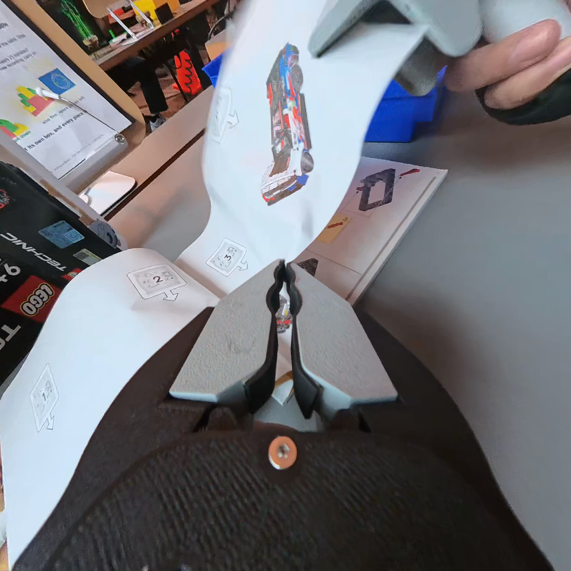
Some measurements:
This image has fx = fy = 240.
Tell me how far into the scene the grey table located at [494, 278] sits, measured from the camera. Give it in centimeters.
17.8

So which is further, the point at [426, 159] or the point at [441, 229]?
point at [426, 159]

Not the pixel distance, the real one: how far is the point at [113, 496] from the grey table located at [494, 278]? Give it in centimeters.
23.5

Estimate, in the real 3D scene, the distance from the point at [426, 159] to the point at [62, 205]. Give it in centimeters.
38.0

